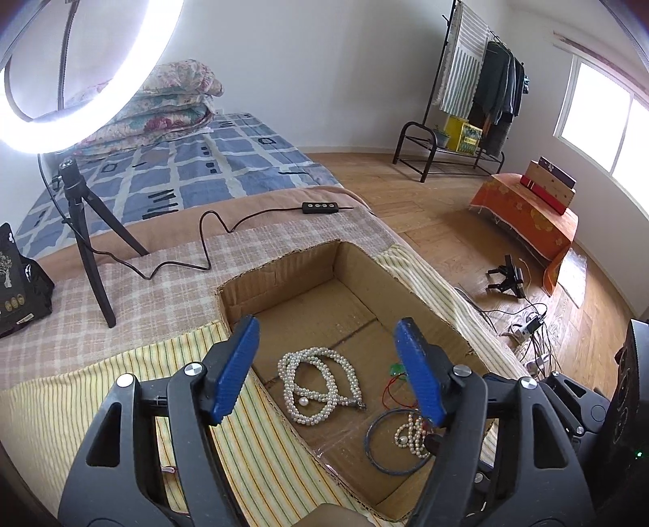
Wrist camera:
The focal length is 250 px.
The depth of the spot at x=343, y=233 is 16.6 inches.
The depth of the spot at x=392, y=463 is 6.4 inches.
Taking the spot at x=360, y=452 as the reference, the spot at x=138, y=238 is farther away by 6.2 inches.
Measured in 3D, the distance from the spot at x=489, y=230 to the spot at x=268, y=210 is 54.8 inches.
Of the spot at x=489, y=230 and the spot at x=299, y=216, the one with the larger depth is the spot at x=489, y=230.
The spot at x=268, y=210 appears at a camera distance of 17.0 inches.
